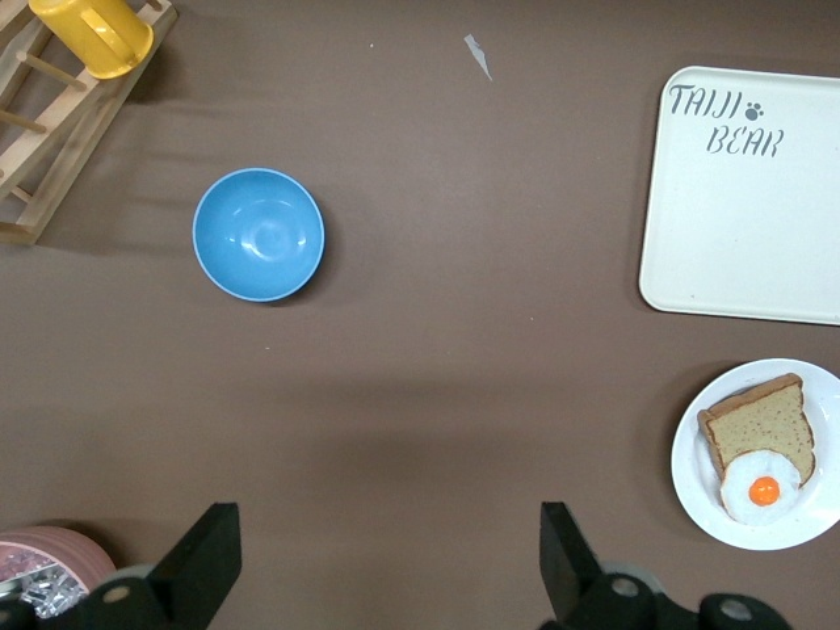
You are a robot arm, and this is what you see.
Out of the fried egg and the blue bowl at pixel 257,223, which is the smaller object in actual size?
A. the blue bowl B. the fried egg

B

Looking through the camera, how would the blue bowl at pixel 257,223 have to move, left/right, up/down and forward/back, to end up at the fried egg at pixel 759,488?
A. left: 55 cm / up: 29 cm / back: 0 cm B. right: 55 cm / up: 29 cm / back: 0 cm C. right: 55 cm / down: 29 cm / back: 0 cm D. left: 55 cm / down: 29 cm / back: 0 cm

C

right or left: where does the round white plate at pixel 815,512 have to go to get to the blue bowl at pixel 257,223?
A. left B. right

A

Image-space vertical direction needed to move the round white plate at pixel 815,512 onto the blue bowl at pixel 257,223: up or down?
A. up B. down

A

